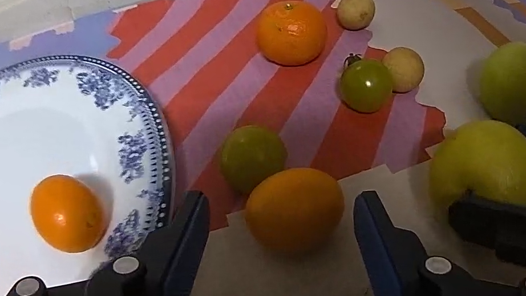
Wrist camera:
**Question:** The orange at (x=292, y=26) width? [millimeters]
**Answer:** 41 millimeters

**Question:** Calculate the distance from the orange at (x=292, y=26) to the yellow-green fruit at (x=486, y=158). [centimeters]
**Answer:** 12.7 centimeters

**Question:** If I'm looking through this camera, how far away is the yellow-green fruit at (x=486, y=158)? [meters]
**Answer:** 0.115 meters

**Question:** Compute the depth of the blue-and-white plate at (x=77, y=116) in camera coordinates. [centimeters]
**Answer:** 17.6 centimeters

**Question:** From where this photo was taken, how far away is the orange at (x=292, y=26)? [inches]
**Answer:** 7.8 inches

